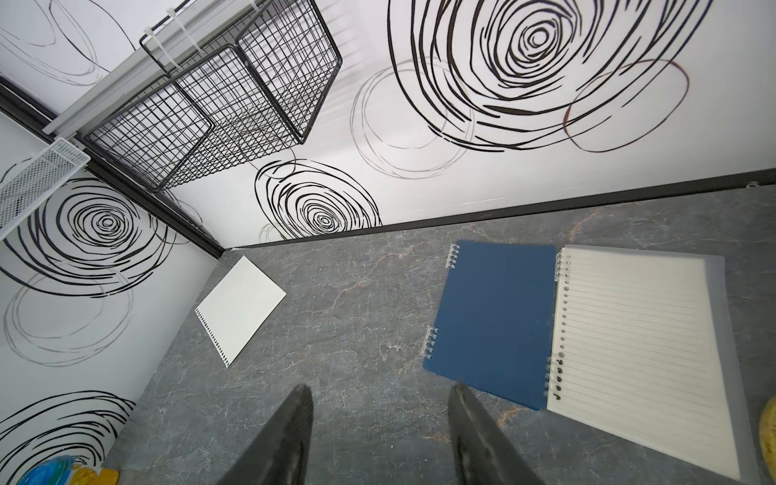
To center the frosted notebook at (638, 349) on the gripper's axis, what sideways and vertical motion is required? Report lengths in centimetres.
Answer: Right by 28.9 centimetres, then down by 14.9 centimetres.
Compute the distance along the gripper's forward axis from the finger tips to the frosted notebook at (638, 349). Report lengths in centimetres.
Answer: 16.1 centimetres.
